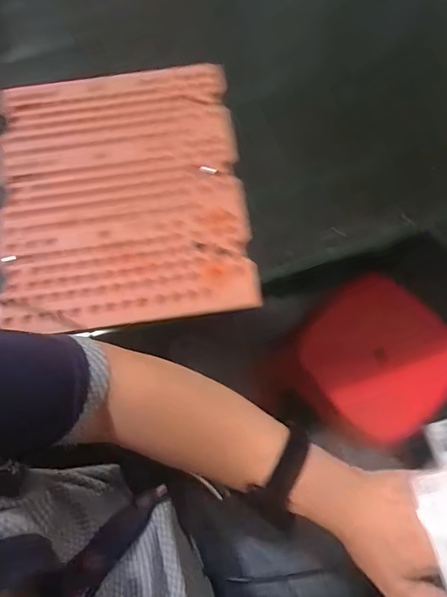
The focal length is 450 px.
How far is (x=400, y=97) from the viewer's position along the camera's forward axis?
78.0 centimetres

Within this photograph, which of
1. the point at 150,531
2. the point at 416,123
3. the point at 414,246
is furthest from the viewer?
the point at 414,246

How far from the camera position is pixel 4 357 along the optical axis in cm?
30.9

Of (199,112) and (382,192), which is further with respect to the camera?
(382,192)

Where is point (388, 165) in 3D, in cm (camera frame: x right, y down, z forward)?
(32.5, -26.3, 87.2)

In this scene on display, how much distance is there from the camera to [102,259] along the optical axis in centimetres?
55.9

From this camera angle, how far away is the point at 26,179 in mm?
599

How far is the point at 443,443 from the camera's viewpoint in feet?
1.153

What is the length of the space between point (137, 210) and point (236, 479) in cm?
36.5

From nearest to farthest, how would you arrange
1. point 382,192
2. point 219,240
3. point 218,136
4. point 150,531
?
point 150,531, point 219,240, point 218,136, point 382,192

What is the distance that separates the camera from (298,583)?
1.612ft

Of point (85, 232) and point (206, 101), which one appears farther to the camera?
point (206, 101)

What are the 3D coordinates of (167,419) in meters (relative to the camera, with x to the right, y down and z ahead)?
(-0.043, 0.093, 0.347)

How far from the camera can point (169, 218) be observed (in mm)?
580

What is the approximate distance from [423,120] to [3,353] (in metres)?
0.818

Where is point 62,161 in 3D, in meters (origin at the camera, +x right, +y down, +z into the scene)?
(-0.221, -0.189, 0.610)

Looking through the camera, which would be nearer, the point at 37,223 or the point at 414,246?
the point at 37,223

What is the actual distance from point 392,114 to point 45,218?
0.627 metres

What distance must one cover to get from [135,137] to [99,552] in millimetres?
507

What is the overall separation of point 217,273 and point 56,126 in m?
0.327

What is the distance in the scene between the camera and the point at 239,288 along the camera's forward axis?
53.9 centimetres

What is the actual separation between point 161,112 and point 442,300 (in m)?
0.841

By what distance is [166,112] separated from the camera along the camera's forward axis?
2.100 feet
